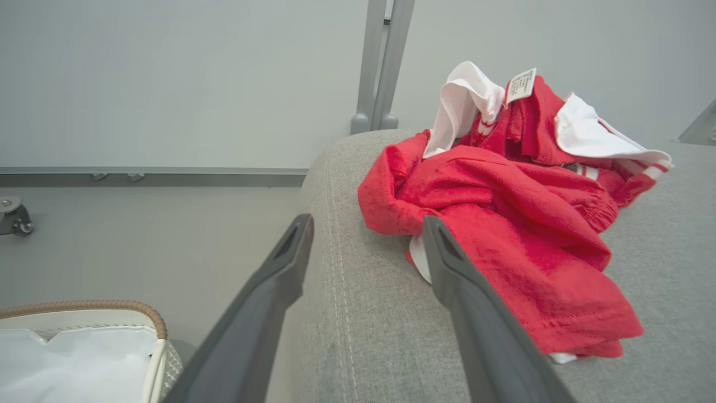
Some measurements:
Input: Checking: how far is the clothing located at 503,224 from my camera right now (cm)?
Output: 16.1 centimeters
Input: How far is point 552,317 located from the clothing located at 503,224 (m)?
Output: 0.053 meters
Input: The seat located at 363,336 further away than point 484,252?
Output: yes
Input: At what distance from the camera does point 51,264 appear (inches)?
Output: 20.6 inches
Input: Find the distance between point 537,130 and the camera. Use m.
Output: 0.238 meters
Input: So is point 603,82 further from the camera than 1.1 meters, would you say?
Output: no
